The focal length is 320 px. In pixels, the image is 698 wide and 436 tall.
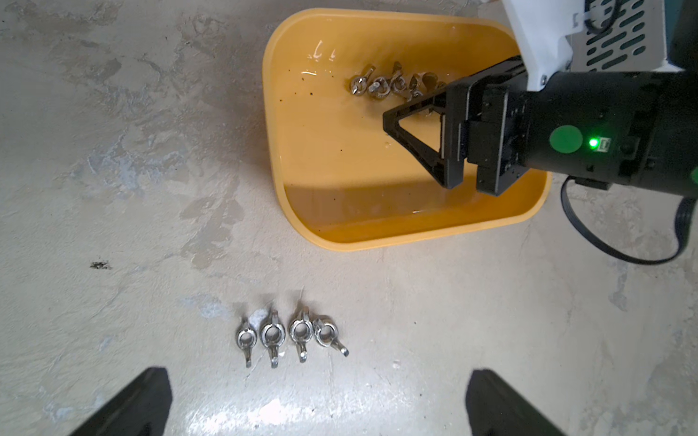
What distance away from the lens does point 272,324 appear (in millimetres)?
249

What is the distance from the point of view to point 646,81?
16.3 cm

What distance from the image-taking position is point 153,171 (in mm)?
232

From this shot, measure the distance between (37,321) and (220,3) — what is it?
0.265 m

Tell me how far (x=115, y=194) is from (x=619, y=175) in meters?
0.315

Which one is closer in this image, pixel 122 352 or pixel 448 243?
pixel 122 352

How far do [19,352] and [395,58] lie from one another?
35.2 centimetres

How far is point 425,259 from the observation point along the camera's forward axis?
1.028 feet

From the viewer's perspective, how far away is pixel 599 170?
0.176 metres

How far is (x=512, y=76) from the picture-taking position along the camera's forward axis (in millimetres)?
195

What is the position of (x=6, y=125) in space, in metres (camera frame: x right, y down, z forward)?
(-0.238, -0.060, 0.198)

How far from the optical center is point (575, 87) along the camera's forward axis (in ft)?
0.594

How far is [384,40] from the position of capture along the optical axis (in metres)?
0.260

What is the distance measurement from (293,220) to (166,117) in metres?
0.137

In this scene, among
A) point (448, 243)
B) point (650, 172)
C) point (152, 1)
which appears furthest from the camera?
point (448, 243)

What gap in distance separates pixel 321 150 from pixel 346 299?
126mm

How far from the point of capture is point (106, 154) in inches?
8.70

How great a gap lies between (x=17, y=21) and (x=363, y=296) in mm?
330

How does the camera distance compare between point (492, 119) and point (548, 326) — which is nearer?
point (492, 119)

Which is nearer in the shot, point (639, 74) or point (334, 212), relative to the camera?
point (639, 74)

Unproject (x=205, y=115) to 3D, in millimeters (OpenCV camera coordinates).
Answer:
(-119, -79, 249)

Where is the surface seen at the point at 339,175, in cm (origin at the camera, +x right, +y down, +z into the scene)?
(-1.0, -3.6, 28.2)

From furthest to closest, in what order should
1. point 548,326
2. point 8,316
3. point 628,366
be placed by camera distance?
point 628,366 > point 548,326 > point 8,316
